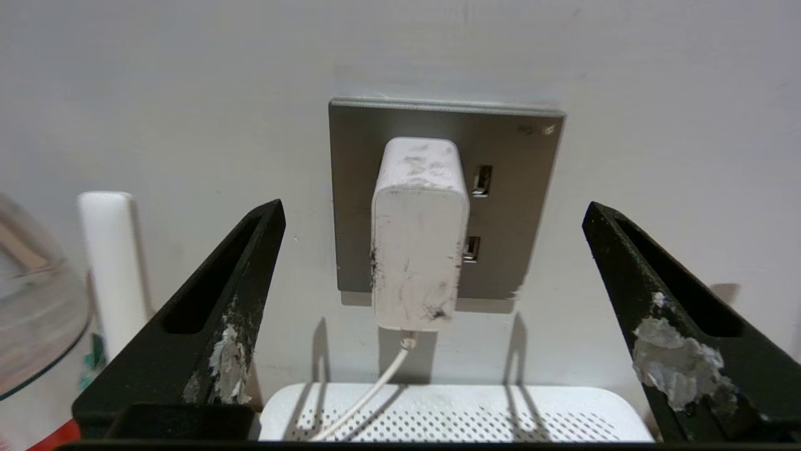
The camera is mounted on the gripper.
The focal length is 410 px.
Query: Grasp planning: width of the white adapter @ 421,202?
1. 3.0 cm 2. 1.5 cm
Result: 1
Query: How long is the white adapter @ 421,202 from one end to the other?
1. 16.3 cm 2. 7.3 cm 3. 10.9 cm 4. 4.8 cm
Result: 2
